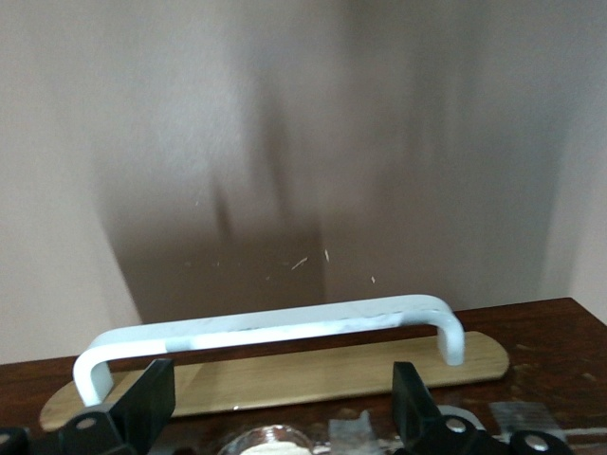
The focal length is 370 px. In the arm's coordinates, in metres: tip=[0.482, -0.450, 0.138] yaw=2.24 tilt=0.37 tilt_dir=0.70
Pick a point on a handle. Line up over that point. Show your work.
Handle: pixel (276, 327)
Spot straight below the gripper: (290, 228)
Error right in the image ≈ -0.002 m
Error up in the image ≈ 0.018 m (as if seen from straight overhead; perspective puts the point's pixel below the landing spot)
Image right, in the arm's axes = (cos(yaw), sin(yaw)) = (cos(2.24), sin(2.24)) = (-0.620, 0.784)
Image up, in the arm's axes = (-sin(yaw), cos(yaw)) = (-0.784, -0.620)
Move = error right × image right + error up × image up = -0.002 × (-0.620, 0.784) + 0.018 × (-0.784, -0.620) = (-0.013, -0.013) m
Goal = tip + move = (0.482, -0.450) + (-0.013, -0.013) = (0.469, -0.463) m
Length of the move = √((-0.013)² + (-0.013)²) = 0.018 m
Lined up before moving (within 0.02 m)? 0.018 < 0.02, so yes
